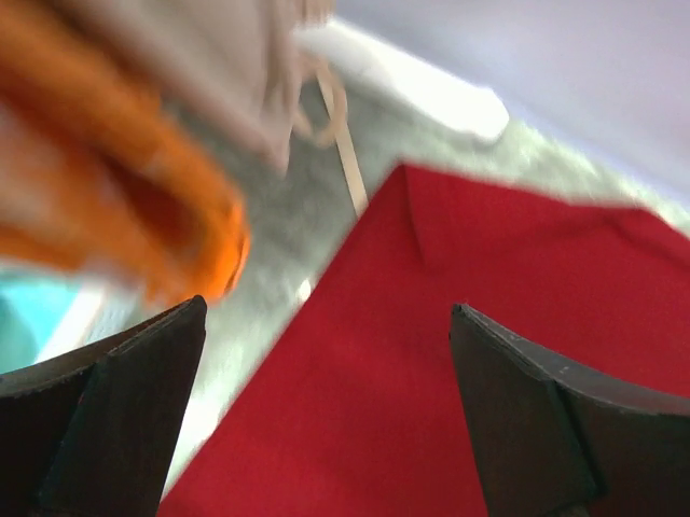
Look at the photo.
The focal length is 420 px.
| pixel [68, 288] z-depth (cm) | 25.1 |
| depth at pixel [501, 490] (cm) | 10.0 |
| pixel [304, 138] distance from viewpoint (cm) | 29.6 |
